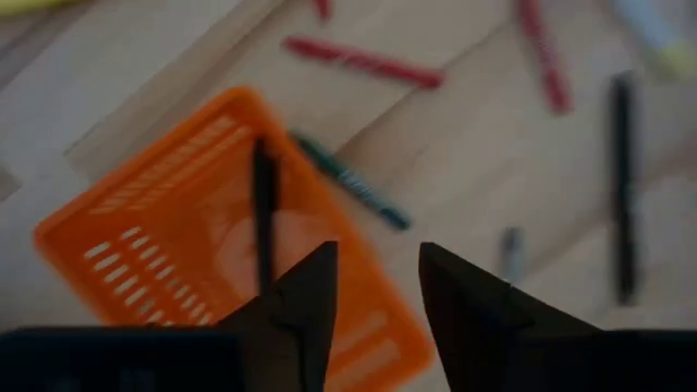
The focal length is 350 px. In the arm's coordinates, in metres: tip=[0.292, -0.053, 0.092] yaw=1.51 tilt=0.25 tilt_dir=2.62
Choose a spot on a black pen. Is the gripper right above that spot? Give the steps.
Black pen: at (263, 207)
Spot straight below the gripper: (348, 210)
Gap right in the picture ≈ -0.048 m
Gap up in the picture ≈ 0.003 m
Picture right, in the arm's axes = (cos(yaw), sin(yaw)) = (cos(1.51), sin(1.51)) = (0.061, 0.998)
Picture up, in the arm's axes = (-sin(yaw), cos(yaw)) = (-0.998, 0.061)
Move = gap right × picture right + gap up × picture up = -0.048 × (0.061, 0.998) + 0.003 × (-0.998, 0.061) = (-0.006, -0.048) m
Target = tip + move = (0.292, -0.053) + (-0.006, -0.048) = (0.286, -0.101) m
Length of the move = √((-0.006)² + (-0.048)²) = 0.048 m
Lined up (within 0.02 m)? 0.048 ≥ 0.02, so no
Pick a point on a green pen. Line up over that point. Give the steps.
Green pen: at (351, 182)
Spot straight below the gripper: (348, 210)
Gap right in the picture ≈ 0.001 m
Gap up in the picture ≈ 0.017 m
Picture right, in the arm's axes = (cos(yaw), sin(yaw)) = (cos(1.51), sin(1.51)) = (0.061, 0.998)
Picture up, in the arm's axes = (-sin(yaw), cos(yaw)) = (-0.998, 0.061)
Move = gap right × picture right + gap up × picture up = 0.001 × (0.061, 0.998) + 0.017 × (-0.998, 0.061) = (-0.017, 0.002) m
Target = tip + move = (0.292, -0.053) + (-0.017, 0.002) = (0.275, -0.051) m
Length of the move = √((-0.017)² + 0.002²) = 0.017 m
Lined up before moving (within 0.02 m)? 0.017 < 0.02, so yes
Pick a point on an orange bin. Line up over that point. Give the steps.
Orange bin: at (153, 235)
Spot straight below the gripper: (348, 210)
Gap right in the picture ≈ -0.111 m
Gap up in the picture ≈ -0.013 m
Picture right, in the arm's axes = (cos(yaw), sin(yaw)) = (cos(1.51), sin(1.51)) = (0.061, 0.998)
Picture up, in the arm's axes = (-sin(yaw), cos(yaw)) = (-0.998, 0.061)
Move = gap right × picture right + gap up × picture up = -0.111 × (0.061, 0.998) + (-0.013) × (-0.998, 0.061) = (0.006, -0.112) m
Target = tip + move = (0.292, -0.053) + (0.006, -0.112) = (0.298, -0.165) m
Length of the move = √(0.006² + (-0.112)²) = 0.112 m
Lined up before moving (within 0.02 m)? 0.112 ≥ 0.02, so no
